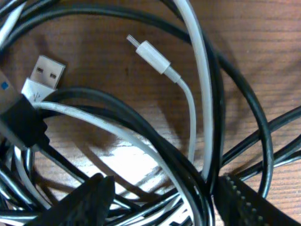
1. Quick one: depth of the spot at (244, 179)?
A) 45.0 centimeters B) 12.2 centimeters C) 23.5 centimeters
B) 12.2 centimeters
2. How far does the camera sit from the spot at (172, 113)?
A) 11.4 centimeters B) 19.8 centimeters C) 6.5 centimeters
A) 11.4 centimeters
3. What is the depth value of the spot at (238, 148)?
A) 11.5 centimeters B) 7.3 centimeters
A) 11.5 centimeters
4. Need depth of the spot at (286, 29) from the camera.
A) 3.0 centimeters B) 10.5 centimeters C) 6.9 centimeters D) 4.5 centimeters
B) 10.5 centimeters
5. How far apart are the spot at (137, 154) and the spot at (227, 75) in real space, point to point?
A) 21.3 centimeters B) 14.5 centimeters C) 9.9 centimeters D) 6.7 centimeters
D) 6.7 centimeters
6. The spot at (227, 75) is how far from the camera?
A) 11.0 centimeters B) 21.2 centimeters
A) 11.0 centimeters
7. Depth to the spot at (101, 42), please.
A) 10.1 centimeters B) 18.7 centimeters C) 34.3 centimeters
A) 10.1 centimeters
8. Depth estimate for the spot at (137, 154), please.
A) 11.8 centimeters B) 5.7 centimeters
A) 11.8 centimeters
